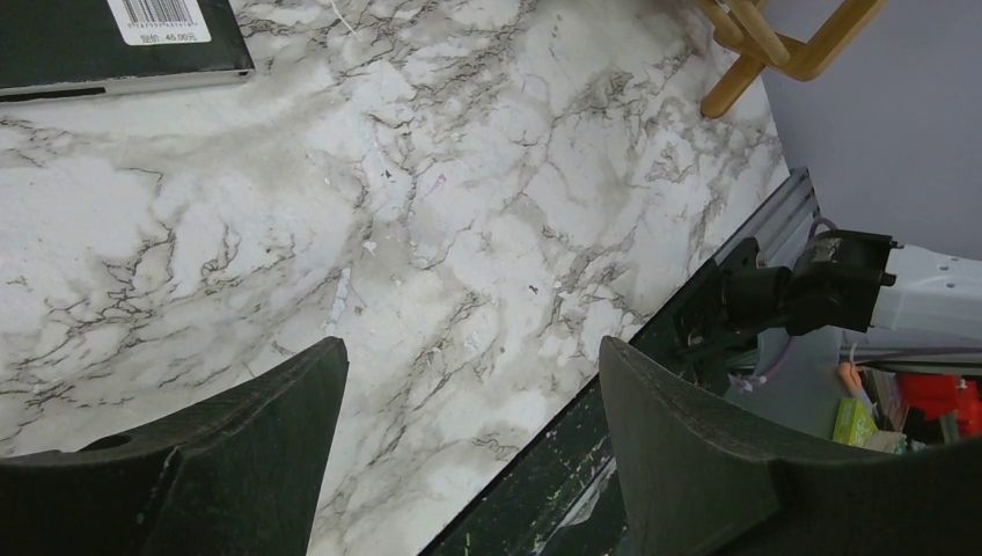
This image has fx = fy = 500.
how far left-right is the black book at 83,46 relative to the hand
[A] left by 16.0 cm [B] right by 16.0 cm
A
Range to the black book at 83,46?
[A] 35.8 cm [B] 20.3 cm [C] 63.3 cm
B
